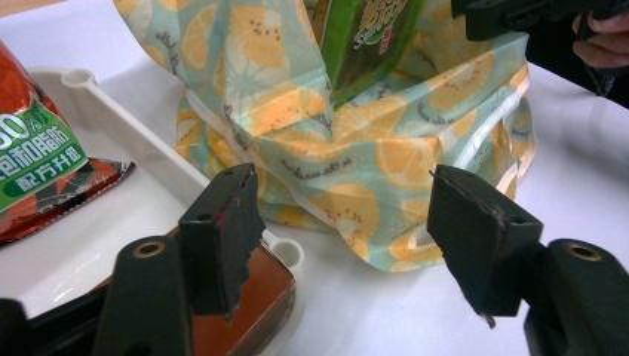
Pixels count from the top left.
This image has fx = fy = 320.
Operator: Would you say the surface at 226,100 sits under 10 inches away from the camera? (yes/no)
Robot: Yes.
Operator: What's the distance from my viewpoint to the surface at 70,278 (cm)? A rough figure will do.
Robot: 16 centimetres.
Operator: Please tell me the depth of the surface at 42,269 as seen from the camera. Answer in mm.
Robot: 156 millimetres.
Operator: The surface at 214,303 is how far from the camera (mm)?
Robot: 72 millimetres.
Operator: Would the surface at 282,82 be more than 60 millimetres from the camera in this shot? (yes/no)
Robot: Yes.
